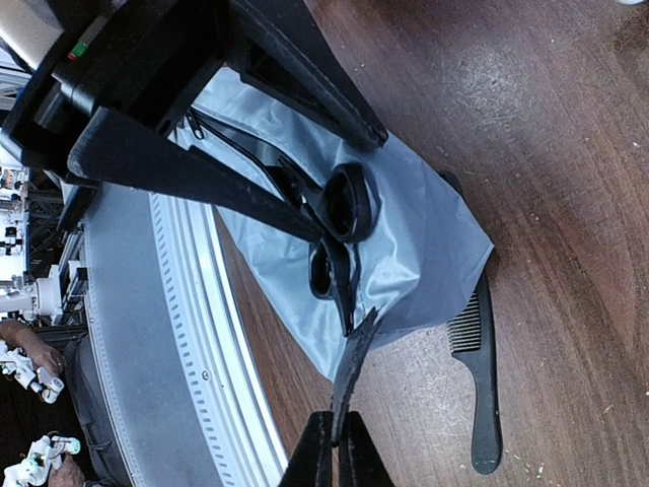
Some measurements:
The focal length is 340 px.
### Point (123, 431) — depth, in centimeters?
51.7 centimeters.

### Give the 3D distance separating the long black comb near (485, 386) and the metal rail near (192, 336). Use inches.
11.5 inches.

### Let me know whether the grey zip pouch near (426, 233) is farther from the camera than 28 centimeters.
No.

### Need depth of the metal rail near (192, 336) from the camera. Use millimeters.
341 millimeters.

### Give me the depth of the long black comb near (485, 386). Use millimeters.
169 millimeters.

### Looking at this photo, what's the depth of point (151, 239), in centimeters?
40.7 centimeters.

